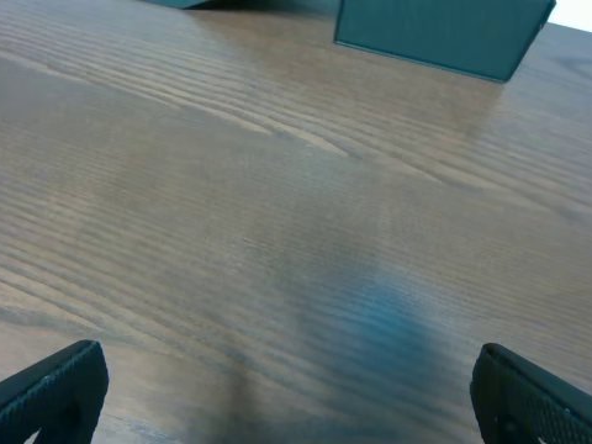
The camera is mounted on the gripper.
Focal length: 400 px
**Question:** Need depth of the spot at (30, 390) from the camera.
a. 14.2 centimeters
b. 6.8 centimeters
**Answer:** b.

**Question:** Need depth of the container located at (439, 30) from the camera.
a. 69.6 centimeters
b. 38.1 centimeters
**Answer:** b.

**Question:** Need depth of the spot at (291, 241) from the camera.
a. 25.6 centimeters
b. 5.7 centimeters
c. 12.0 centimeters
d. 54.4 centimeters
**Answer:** a.

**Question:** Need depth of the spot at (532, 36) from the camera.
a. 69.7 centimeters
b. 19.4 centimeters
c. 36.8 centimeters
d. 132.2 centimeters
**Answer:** c.

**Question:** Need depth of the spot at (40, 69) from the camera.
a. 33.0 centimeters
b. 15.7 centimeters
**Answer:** a.

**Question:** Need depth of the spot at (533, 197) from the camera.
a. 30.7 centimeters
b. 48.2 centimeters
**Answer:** a.

